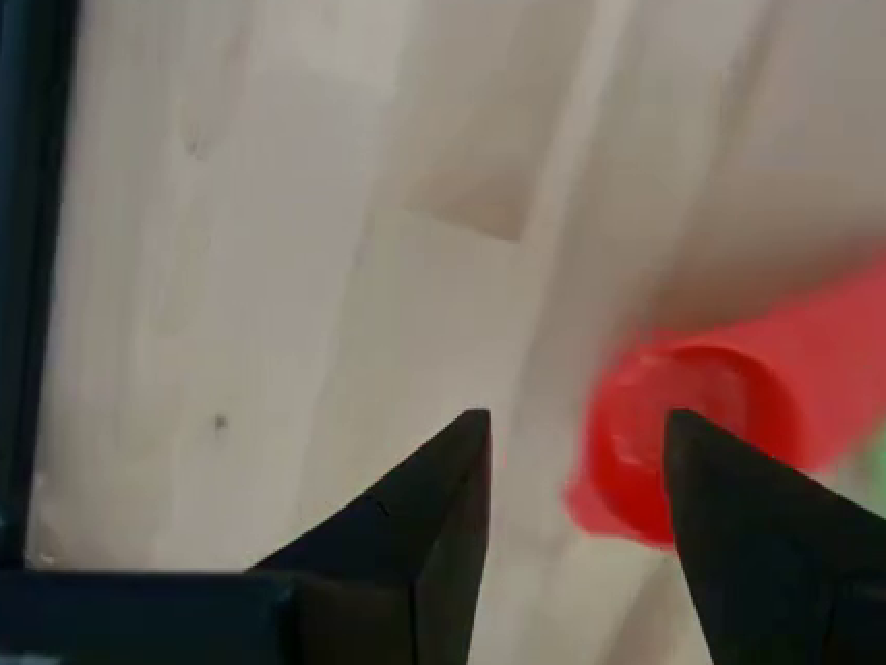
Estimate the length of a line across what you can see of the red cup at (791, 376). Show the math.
Real size ~ 4.1 cm
Endpoints: (760, 316), (834, 460)
Size in the image = sqrt((834 - 760)**2 + (460 - 316)**2) = 162 px
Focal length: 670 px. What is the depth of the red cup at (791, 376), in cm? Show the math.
Distance = focal length * real size / size in the image = 670 * 4.1 / 162 = 17.0 cm
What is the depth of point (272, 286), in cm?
21.1
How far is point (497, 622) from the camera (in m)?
0.23
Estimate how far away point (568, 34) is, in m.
0.18
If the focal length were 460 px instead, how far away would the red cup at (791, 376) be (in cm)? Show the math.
Distance = focal length * real size / size in the image = 460 * 4.1 / 162 = 11.6 cm
